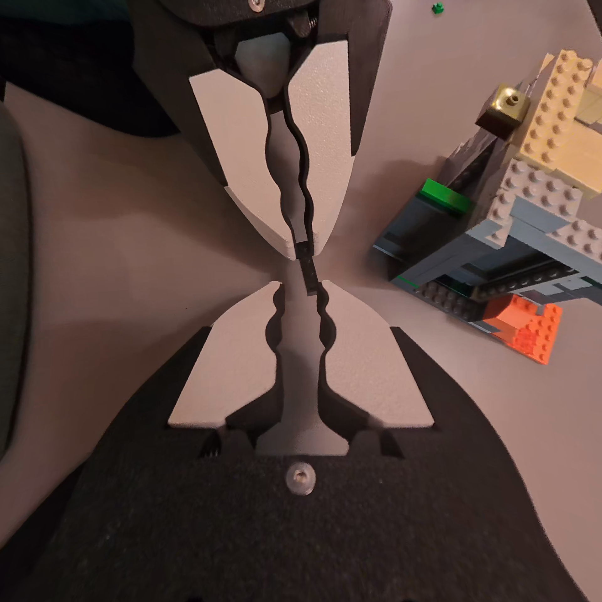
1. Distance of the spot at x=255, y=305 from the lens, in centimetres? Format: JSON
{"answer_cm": 10.7}
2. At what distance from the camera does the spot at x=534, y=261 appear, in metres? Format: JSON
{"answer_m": 0.141}
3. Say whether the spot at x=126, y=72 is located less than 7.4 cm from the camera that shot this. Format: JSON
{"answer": false}
